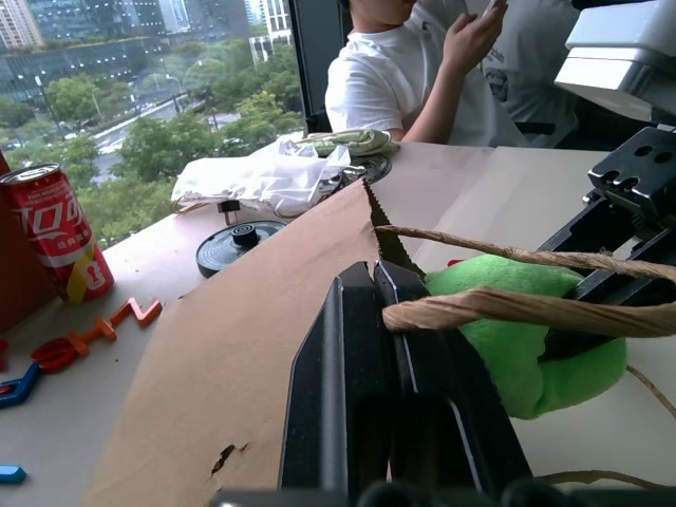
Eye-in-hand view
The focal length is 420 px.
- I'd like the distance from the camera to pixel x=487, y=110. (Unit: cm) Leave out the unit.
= 89.9
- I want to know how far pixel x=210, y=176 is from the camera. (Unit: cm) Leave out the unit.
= 62.6
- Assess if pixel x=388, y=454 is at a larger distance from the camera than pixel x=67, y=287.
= Nope
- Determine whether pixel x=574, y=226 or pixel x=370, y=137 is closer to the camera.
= pixel x=574, y=226
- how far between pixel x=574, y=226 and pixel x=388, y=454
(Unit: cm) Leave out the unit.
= 14.7
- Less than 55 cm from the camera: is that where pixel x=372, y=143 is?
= Nope
